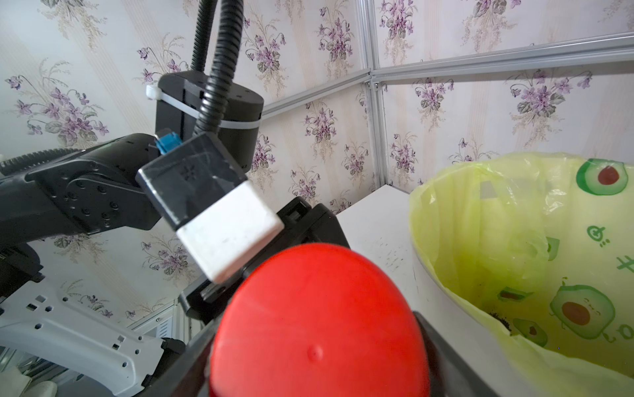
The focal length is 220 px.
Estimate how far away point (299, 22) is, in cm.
60.0
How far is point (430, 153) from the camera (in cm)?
69.2
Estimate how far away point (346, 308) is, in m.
0.067
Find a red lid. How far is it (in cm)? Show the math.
Pixel: (320, 332)
Edges: (222, 320), (415, 320)
Apparent size = 415 - 222 = 193 px
True size ~ 5.9 cm
Depth = focal length * true size / apparent size = 220 * 5.9 / 193 = 6.7 cm
